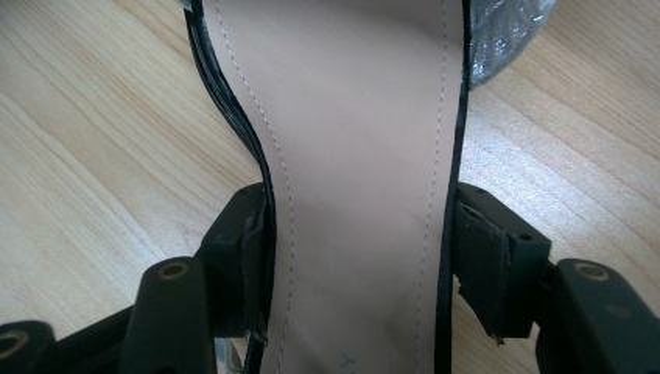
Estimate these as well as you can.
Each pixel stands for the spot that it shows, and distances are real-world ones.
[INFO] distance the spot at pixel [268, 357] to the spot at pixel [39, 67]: 17.2 centimetres
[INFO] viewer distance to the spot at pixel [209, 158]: 14.3 centimetres
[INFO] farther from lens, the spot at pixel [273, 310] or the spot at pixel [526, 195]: the spot at pixel [526, 195]
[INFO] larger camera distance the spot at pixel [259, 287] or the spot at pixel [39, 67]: the spot at pixel [39, 67]
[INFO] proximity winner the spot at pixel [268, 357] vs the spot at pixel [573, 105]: the spot at pixel [268, 357]
